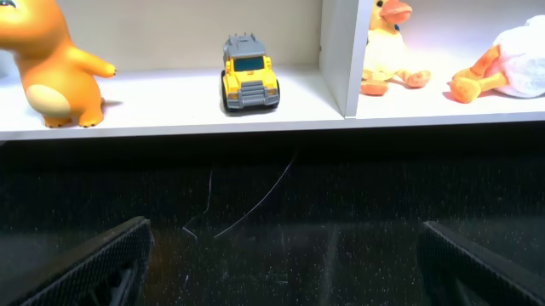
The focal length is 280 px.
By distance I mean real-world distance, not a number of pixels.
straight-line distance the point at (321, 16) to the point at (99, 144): 0.409m
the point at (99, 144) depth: 0.446m
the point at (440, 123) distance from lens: 0.340m
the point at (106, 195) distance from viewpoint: 0.349m
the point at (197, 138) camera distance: 0.453m
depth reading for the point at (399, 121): 0.333m
